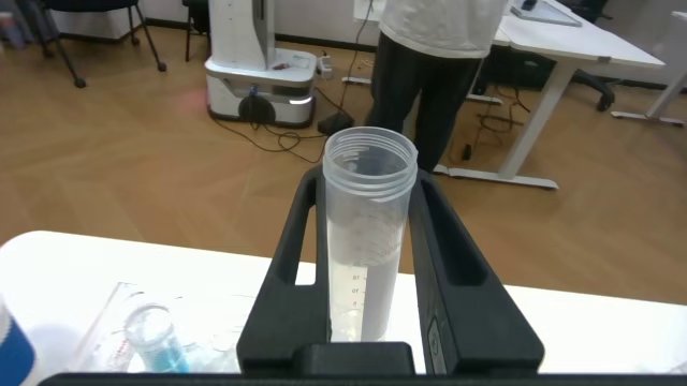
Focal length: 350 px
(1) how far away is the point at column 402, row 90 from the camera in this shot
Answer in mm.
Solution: 1204 mm
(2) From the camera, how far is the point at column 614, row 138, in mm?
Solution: 2320 mm
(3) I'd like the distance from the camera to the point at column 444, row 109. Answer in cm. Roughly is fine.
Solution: 130 cm
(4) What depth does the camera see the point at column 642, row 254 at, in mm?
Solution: 1531 mm
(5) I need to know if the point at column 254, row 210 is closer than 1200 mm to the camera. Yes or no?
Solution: no
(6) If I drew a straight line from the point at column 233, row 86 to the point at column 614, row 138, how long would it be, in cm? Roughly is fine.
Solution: 248 cm
